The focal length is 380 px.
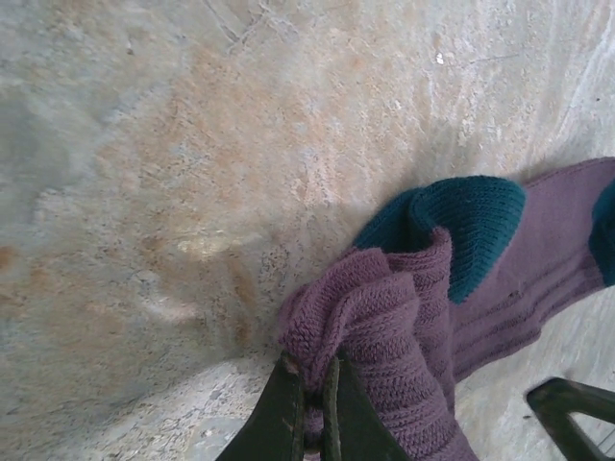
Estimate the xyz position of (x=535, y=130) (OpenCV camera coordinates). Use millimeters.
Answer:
(99, -44, 161)

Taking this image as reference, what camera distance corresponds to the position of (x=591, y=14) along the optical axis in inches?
6.46

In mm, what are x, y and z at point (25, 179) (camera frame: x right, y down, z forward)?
(-50, -9, 66)

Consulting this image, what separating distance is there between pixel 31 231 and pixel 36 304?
14 mm

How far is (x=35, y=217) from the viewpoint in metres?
0.07

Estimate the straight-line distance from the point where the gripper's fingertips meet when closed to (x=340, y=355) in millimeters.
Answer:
14

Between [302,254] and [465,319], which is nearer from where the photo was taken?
[302,254]

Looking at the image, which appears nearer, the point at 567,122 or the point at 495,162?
the point at 495,162

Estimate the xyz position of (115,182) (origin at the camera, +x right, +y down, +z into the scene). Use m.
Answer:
(-0.038, -0.010, 0.074)

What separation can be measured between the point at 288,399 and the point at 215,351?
37mm

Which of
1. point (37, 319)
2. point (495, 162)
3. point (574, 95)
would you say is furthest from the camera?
point (574, 95)

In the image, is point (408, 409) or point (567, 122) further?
point (567, 122)

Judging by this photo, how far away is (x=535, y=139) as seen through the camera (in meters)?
0.16

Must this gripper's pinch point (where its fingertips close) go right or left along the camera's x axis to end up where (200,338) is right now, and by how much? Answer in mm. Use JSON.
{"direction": "left", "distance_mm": 28}

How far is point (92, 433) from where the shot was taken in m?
0.08

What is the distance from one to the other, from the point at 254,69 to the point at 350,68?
28 mm

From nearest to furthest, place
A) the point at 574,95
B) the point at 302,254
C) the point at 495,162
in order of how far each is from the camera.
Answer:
the point at 302,254 < the point at 495,162 < the point at 574,95

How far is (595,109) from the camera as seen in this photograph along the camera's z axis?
7.48 inches

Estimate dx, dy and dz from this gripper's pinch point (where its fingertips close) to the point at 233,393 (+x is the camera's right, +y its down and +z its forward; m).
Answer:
(-0.021, 0.011, 0.007)

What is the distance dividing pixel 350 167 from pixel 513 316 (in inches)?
4.58

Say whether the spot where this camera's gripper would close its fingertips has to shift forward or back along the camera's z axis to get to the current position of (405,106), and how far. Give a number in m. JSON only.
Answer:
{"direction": "forward", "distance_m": 0.018}

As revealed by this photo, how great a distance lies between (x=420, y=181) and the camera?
0.413 feet

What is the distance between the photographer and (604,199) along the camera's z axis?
7.57 inches

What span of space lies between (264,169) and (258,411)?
54 millimetres

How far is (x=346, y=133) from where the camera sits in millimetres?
103

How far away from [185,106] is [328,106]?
0.122ft

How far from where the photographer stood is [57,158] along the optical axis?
0.07 meters
